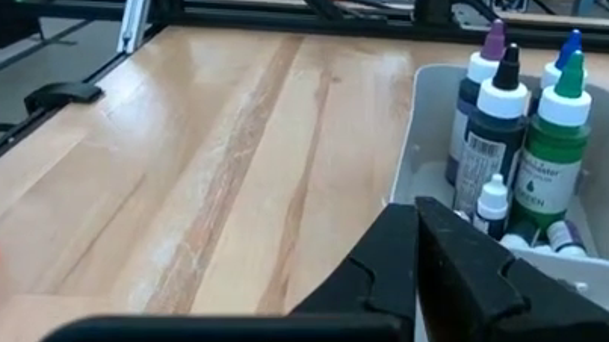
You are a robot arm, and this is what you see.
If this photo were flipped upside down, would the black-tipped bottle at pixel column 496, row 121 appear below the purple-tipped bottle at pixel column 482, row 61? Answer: No.
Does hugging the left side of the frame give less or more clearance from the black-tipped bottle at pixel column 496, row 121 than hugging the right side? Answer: More.
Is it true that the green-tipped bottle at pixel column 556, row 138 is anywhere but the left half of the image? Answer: Yes.
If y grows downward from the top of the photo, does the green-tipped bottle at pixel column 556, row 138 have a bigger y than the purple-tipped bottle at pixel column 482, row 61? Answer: Yes.
